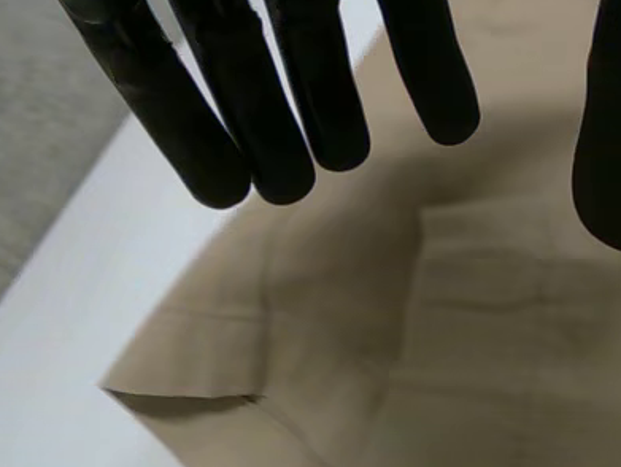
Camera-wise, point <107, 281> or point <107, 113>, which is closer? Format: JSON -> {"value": "point <107, 281>"}
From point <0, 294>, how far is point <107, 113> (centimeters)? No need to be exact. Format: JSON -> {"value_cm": 18}
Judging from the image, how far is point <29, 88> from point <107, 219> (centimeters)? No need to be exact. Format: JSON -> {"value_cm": 16}
